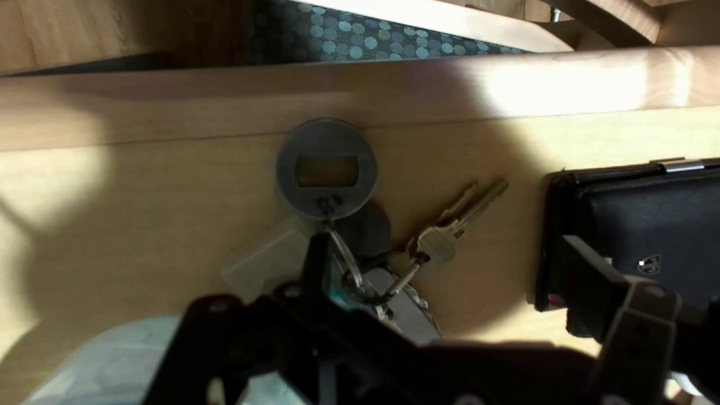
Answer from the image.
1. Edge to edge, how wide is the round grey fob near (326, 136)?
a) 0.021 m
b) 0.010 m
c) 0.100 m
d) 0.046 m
d) 0.046 m
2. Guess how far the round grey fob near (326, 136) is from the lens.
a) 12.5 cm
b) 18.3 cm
b) 18.3 cm
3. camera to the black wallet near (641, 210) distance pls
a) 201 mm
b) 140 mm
a) 201 mm
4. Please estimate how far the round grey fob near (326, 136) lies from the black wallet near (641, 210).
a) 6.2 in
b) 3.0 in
a) 6.2 in
